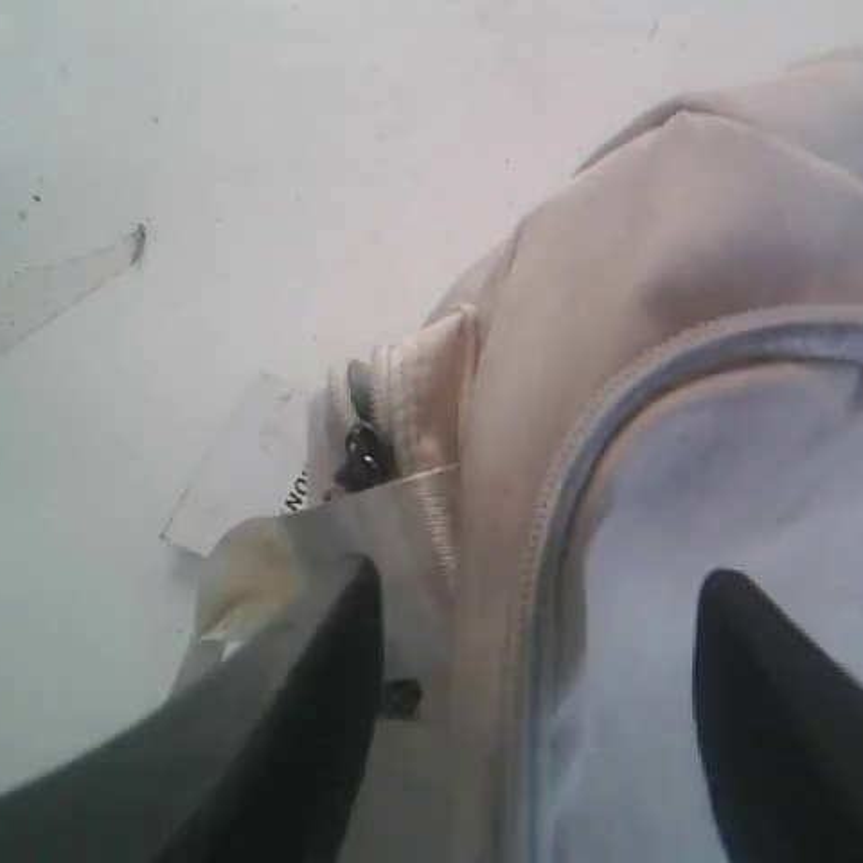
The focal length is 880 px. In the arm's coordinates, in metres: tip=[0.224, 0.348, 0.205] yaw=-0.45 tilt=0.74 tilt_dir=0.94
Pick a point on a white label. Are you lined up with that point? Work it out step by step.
White label: at (252, 477)
Going straight down, the gripper lands at: (436, 693)
Offset right in the image ≈ -0.069 m
Offset up in the image ≈ 0.072 m
Image right, in the arm's axes = (cos(yaw), sin(yaw)) = (cos(-0.45), sin(-0.45)) = (0.900, -0.435)
Image up, in the arm's axes = (-sin(yaw), cos(yaw)) = (0.435, 0.900)
Move = offset right × image right + offset up × image up = -0.069 × (0.900, -0.435) + 0.072 × (0.435, 0.900) = (-0.031, 0.095) m
New position = tip + move = (0.224, 0.348) + (-0.031, 0.095) = (0.193, 0.443) m
Distance to move = √((-0.031)² + 0.095²) = 0.100 m
Lined up (within 0.02 m)? 0.100 ≥ 0.02, so no
